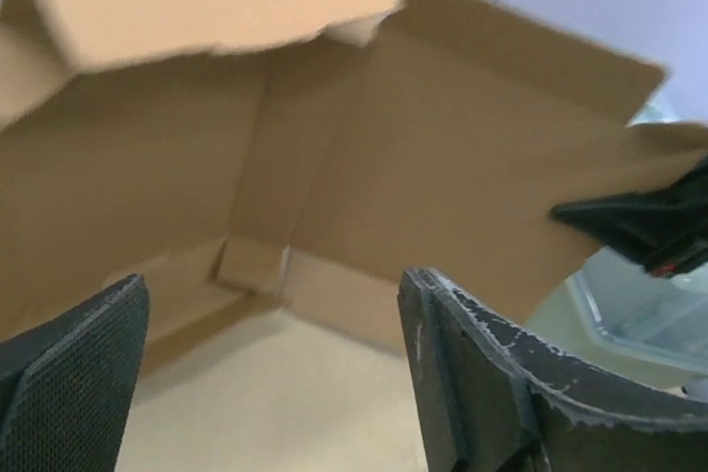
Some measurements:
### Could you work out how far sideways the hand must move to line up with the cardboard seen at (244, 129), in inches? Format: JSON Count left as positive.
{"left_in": 1.8}

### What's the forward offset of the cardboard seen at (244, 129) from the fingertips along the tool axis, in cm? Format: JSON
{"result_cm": 24.6}

